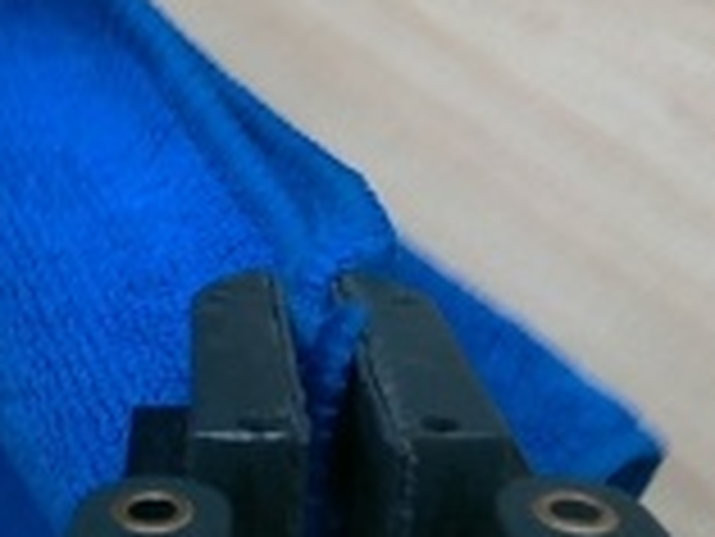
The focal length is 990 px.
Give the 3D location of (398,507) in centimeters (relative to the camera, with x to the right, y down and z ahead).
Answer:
(0.3, 1.8, 7.3)

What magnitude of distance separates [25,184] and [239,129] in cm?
3.1

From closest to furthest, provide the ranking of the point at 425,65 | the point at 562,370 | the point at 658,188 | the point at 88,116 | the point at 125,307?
the point at 125,307, the point at 88,116, the point at 562,370, the point at 658,188, the point at 425,65

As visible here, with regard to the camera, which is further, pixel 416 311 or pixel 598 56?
pixel 598 56

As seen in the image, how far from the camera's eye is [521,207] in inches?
9.42

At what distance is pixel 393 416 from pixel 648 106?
211 millimetres

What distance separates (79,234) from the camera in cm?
11.7

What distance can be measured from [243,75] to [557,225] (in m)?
0.091

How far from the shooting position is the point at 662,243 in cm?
23.5

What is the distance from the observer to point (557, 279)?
225mm

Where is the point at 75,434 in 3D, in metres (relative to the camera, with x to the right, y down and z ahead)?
(-0.029, 0.017, 0.099)

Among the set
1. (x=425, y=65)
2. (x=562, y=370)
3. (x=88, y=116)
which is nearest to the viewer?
(x=88, y=116)

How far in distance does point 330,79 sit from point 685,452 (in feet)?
0.425

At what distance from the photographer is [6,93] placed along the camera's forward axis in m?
0.144

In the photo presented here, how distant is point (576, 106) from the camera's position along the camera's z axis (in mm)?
265

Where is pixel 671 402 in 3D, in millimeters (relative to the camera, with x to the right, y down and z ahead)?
(61, 27, 206)

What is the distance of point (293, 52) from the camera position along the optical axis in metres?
0.273

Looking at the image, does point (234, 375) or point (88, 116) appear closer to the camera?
point (234, 375)

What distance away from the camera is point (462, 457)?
7.4 centimetres

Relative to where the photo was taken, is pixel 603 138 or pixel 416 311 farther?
pixel 603 138

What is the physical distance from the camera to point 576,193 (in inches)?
9.59

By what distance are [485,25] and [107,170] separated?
7.23 inches
